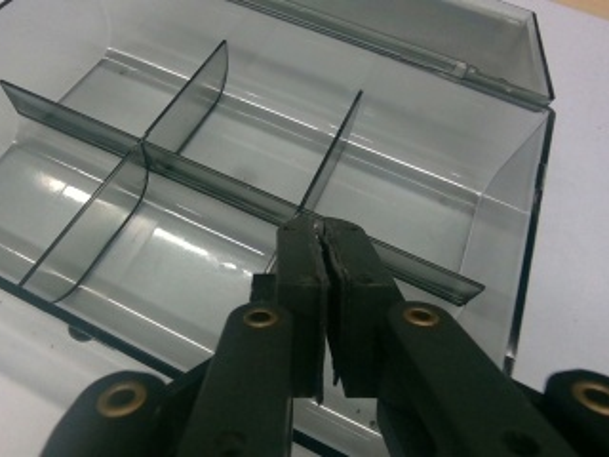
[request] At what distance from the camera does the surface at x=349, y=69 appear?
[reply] 169 mm.
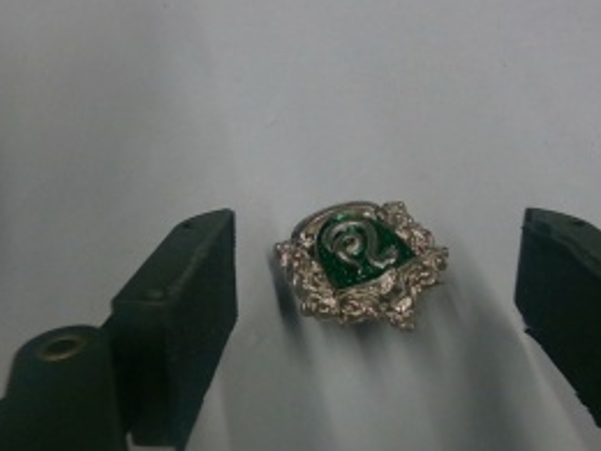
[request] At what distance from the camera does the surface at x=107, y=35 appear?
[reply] 162 mm.
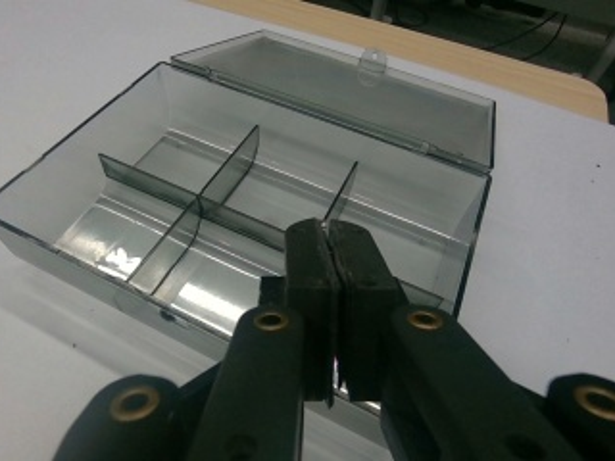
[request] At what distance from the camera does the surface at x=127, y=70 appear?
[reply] 303 mm.
